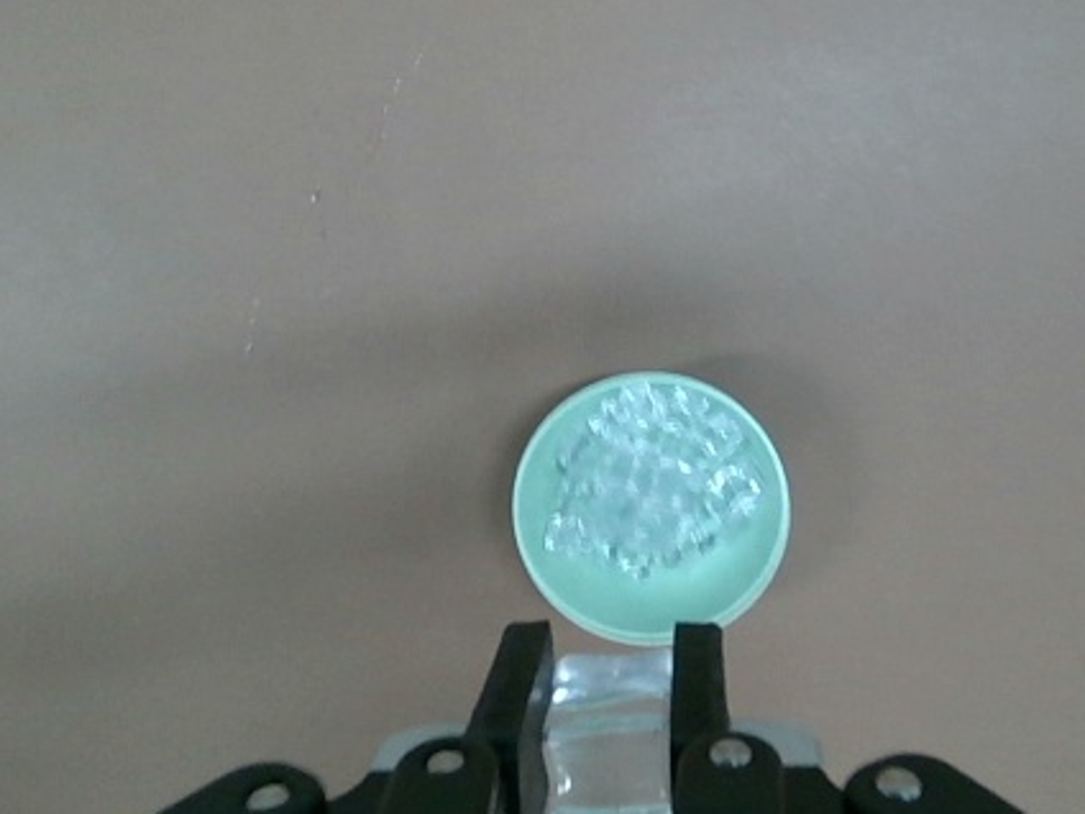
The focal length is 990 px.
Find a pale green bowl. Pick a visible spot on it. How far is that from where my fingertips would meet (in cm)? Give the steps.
Where the fingertips would meet: pixel (611, 677), depth ≈ 16.4 cm
Pale green bowl: pixel (536, 523), depth ≈ 49.7 cm
Ahead = object depth − fingertip depth = 49.7 − 16.4 = 33.3 cm
Right of the fingertips ≈ -6.0 cm
Down from the fingertips ≈ 4.4 cm
Straight-line distance = √(ahead² + right² + down²) = √(33.3² + (-6.0)² + 4.4²) = 34.1 cm
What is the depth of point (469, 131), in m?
0.512
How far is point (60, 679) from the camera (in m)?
0.543
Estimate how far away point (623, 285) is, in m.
0.520
